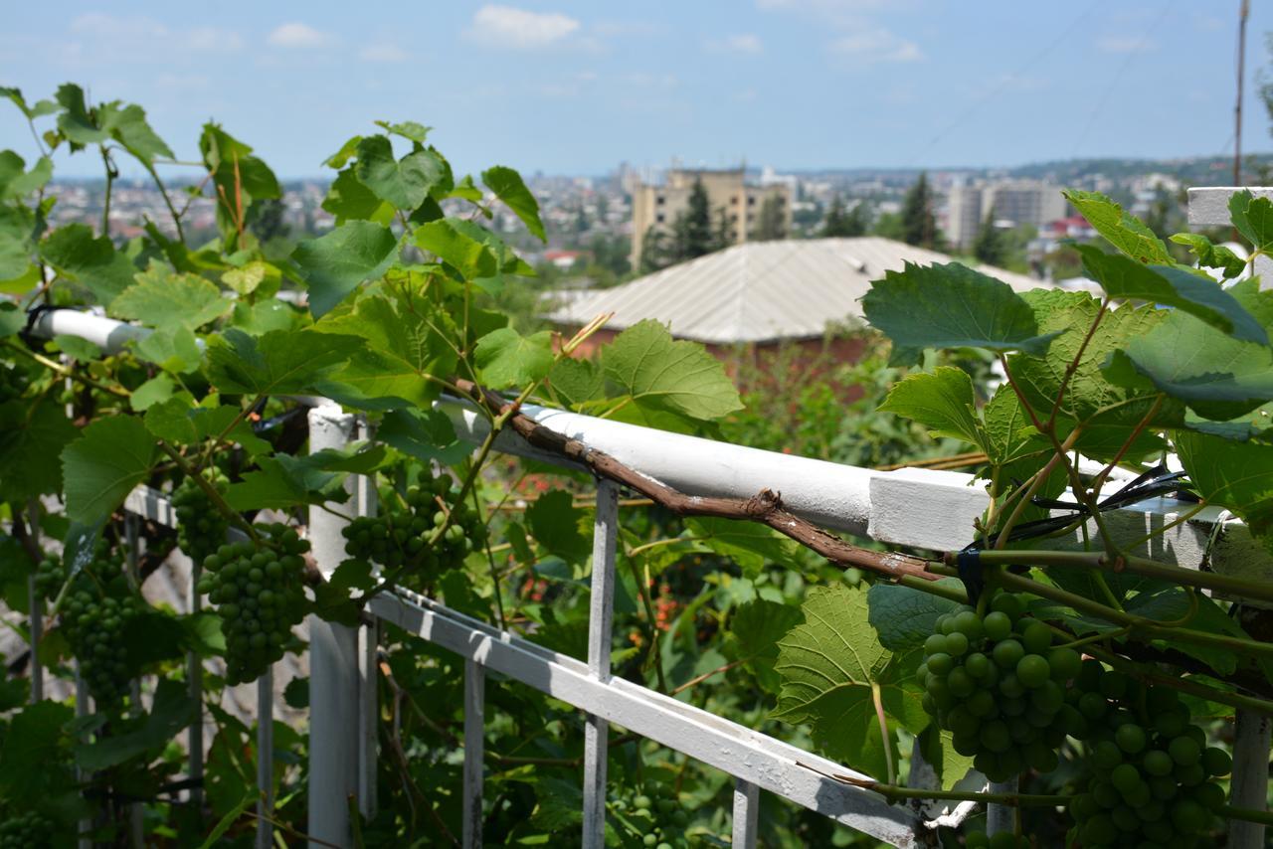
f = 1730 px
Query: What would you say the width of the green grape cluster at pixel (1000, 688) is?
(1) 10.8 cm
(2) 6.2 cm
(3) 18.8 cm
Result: (1) 10.8 cm
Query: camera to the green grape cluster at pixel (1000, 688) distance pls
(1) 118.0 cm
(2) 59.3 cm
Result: (1) 118.0 cm
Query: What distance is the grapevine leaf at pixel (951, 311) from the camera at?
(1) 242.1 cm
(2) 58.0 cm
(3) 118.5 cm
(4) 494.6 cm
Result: (3) 118.5 cm
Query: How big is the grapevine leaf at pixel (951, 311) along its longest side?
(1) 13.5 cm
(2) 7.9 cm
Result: (1) 13.5 cm
